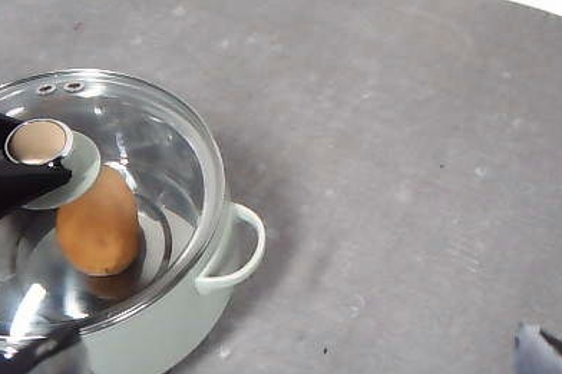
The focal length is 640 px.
Along the gripper's pointing direction, would the potato located at (101, 221) lie beyond a 0.16 m advance? Return a boolean.
True
Must the jaws be moved left so they line up with the potato located at (101, 221)? Return a boolean.
True
